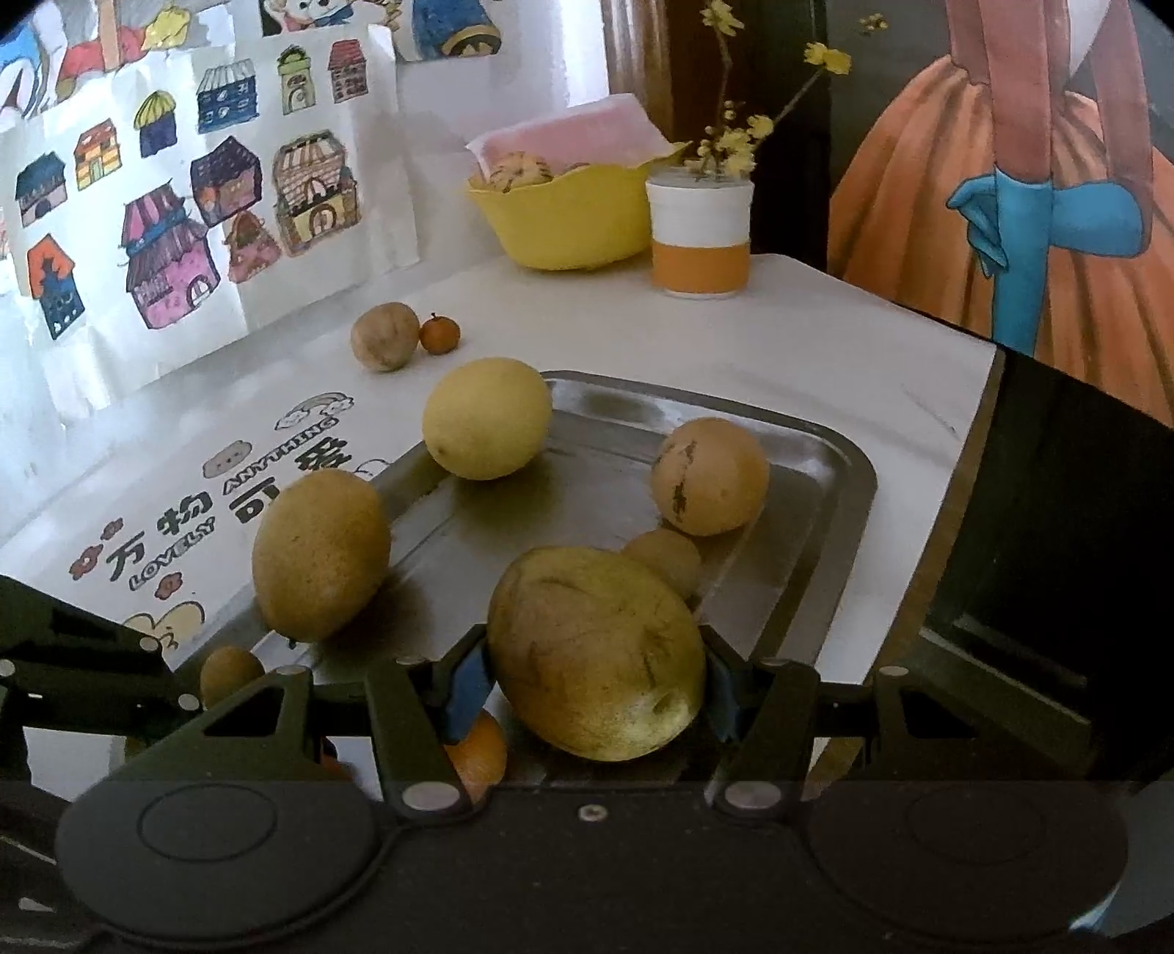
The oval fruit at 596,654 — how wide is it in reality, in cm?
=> My estimate is 4.6cm.
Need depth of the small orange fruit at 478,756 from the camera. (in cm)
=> Roughly 11.7cm from the viewpoint.
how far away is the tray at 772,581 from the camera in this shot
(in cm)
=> Approximately 18.8cm.
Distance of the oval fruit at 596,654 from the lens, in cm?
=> 10.4cm or so.
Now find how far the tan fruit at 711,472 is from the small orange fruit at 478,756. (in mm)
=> The distance is about 123mm.
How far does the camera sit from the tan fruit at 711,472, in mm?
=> The tan fruit at 711,472 sits about 191mm away.
